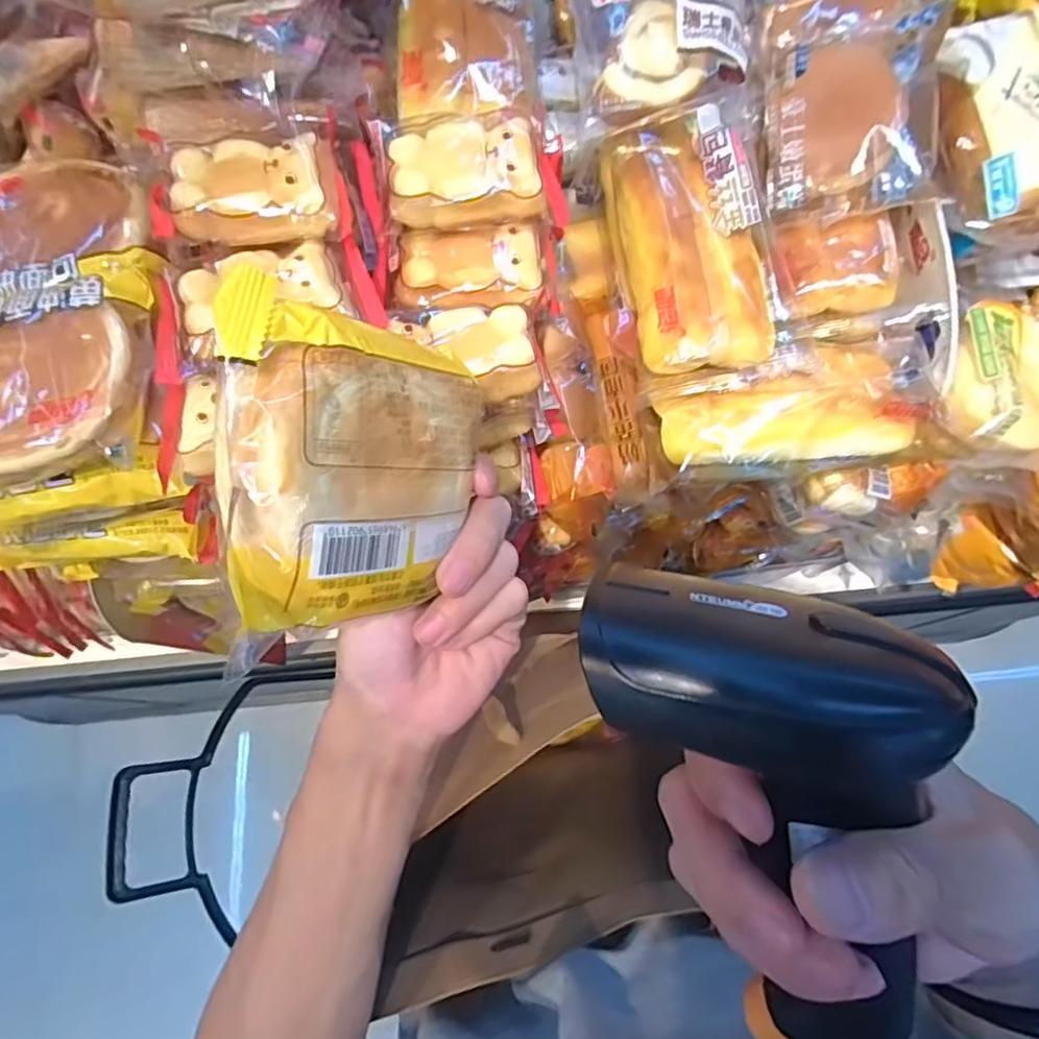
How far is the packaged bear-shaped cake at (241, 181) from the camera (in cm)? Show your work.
Edge pixels: (151, 162), (334, 162)
Physical size: about 9.3 cm
Size in pixels = 334 - 151 = 183 px
Focal length: about 630 px
Distance = focal length * physical size / size in pixels = 630 * 9.3 / 183 = 32.0 cm
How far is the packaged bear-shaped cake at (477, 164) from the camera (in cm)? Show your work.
Edge pixels: (385, 168), (550, 168)
Physical size: about 8.8 cm
Size in pixels = 550 - 385 = 165 px
Distance = focal length * physical size / size in pixels = 630 * 8.8 / 165 = 33.6 cm
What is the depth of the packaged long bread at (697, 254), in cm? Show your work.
Edge pixels: (666, 114), (709, 370)
Physical size: about 15.0 cm
Size in pixels = sqrt((709 - 666)^2 + (370 - 114)^2) = 260 px
Distance = focal length * physical size / size in pixels = 630 * 15.0 / 260 = 36.3 cm
